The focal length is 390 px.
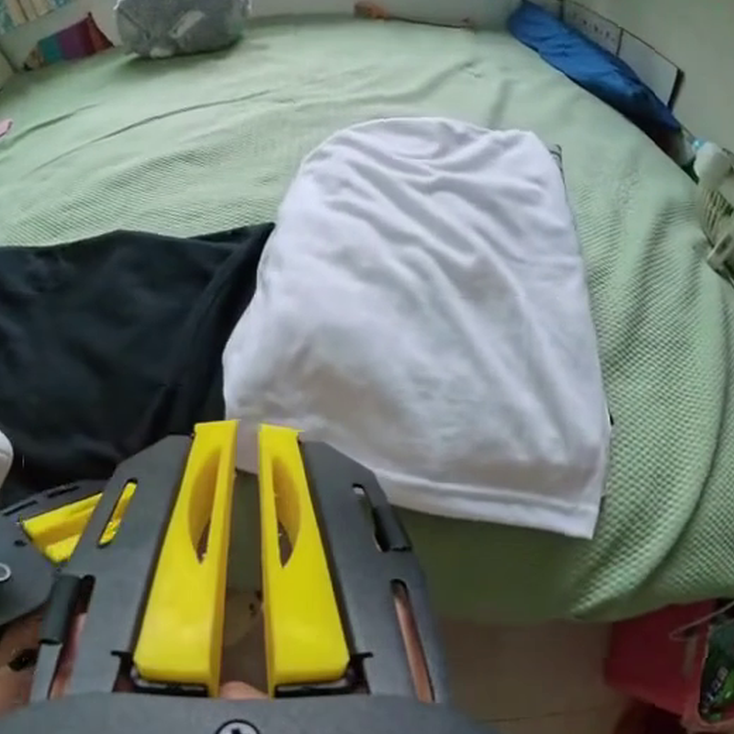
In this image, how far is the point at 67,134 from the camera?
1.993 feet

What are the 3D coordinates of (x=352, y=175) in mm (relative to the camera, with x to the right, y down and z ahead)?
(-5, -168, 334)

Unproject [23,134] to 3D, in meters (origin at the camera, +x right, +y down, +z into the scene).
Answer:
(-0.786, -0.651, 0.652)

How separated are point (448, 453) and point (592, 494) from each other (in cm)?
11.7

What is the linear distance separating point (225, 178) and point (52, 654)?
1.798 ft

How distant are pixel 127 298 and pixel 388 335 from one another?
0.910ft

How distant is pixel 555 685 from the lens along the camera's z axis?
57.5 centimetres

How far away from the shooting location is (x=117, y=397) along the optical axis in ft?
0.971

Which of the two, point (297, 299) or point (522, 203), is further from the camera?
point (522, 203)

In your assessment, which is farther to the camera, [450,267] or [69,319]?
[69,319]

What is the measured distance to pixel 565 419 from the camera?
0.859 ft

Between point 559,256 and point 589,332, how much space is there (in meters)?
0.065

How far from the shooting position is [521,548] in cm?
28.7

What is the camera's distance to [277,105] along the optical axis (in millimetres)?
605

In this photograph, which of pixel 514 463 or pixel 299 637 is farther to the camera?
pixel 514 463

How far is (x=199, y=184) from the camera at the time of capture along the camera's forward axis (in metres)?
0.472

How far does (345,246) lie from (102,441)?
255 millimetres

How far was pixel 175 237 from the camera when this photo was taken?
0.402m

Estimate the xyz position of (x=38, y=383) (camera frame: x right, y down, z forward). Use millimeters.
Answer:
(-322, 3, 299)

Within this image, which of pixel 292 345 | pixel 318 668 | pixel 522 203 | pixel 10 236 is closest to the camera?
pixel 318 668

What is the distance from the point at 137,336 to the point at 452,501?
308mm

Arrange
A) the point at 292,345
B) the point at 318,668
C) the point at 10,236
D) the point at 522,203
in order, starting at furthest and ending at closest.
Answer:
1. the point at 10,236
2. the point at 522,203
3. the point at 292,345
4. the point at 318,668

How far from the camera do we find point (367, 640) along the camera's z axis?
5.8 centimetres
